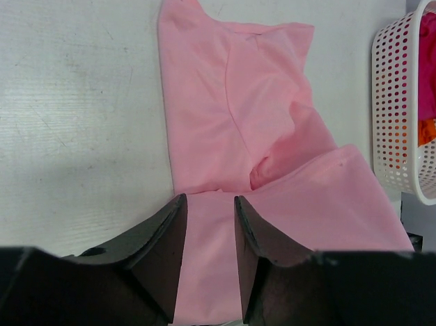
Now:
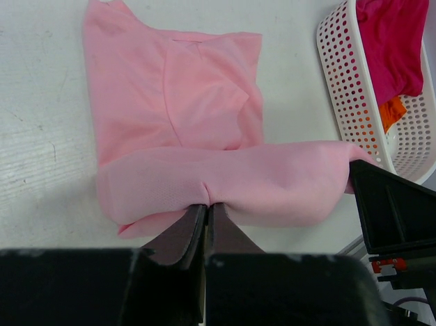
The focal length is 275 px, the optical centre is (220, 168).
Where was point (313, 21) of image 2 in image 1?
[373, 27]
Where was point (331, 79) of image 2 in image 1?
[377, 85]
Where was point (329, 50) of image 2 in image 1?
[383, 56]
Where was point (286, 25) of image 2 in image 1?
[349, 24]
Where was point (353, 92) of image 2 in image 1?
[396, 100]
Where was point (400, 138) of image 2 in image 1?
[425, 161]
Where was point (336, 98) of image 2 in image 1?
[377, 103]
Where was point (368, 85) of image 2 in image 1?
[413, 97]
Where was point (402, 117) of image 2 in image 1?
[432, 140]
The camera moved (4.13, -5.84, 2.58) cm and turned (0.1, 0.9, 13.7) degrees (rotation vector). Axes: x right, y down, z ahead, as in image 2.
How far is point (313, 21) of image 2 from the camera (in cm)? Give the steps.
Same point in image 1: (373, 27)
Lens distortion: small
Without the rotation = (373, 27) rotated by (-0.1, -0.9, -13.7) degrees = (330, -3)
Parallax in y = -3 − 21 = -24 px
Pixels from centre = -3 − 168 = -171 px
Depth = (focal length × move down − pixels from centre × move ahead) / parallax = (275 × (-5.84) − (-171) × 2.58) / (-24) = (-1606 − (-441.18)) / (-24) = -1164.82 / (-24) = 48.5 cm
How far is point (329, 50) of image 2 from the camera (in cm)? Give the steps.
Same point in image 1: (383, 56)
Lens distortion: small
Without the rotation = (383, 56) rotated by (-0.1, -0.9, -13.7) degrees = (346, 23)
Parallax in y = 23 − 50 = -27 px
Pixels from centre = 23 − 168 = -145 px
Depth = (focal length × move down − pixels from centre × move ahead) / parallax = (275 × (-5.84) − (-145) × 2.58) / (-27) = (-1606 − (-374.1)) / (-27) = -1231.9 / (-27) = 45.6 cm
